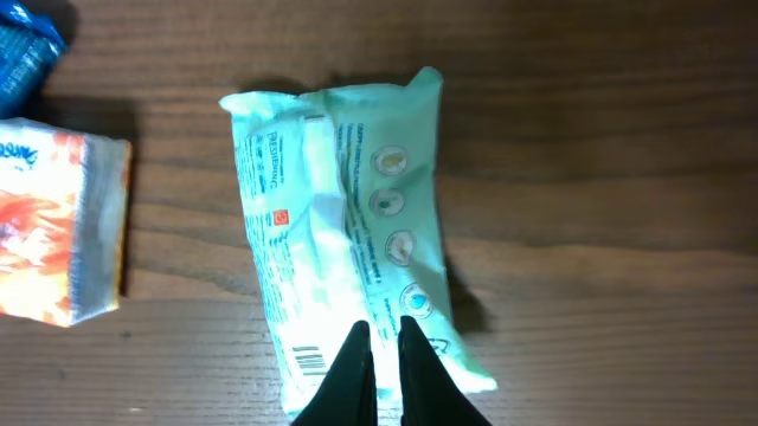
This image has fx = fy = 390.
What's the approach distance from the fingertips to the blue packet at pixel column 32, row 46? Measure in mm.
91mm.

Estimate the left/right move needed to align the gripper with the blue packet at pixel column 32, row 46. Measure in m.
Left 0.136m.

